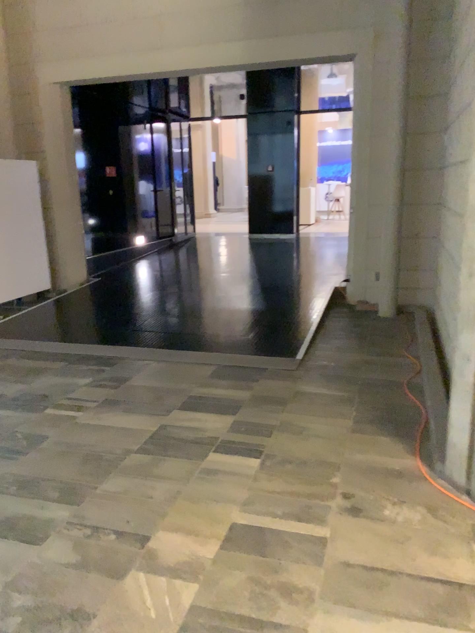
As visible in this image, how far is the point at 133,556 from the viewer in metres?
2.21

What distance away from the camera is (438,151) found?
4.69 metres

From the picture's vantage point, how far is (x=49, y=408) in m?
3.74

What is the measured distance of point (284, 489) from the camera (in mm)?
2684

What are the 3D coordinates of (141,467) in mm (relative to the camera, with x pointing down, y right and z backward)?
(877, -530, -2914)

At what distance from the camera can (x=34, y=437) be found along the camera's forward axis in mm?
3295

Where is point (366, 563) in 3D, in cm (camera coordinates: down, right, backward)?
(105, 53, -216)

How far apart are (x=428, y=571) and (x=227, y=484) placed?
1.04 metres

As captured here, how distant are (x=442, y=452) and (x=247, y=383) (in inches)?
66.4

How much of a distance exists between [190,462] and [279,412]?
33.4 inches

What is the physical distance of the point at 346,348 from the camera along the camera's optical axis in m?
4.87

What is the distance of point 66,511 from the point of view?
253 centimetres

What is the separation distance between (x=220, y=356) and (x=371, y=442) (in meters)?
1.94

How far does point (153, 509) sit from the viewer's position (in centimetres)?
253

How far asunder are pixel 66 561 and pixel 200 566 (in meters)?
0.56

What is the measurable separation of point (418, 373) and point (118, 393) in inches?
91.8

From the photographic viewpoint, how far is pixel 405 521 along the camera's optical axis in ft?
7.90

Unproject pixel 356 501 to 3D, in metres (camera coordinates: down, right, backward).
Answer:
(0.94, 0.59, -2.57)
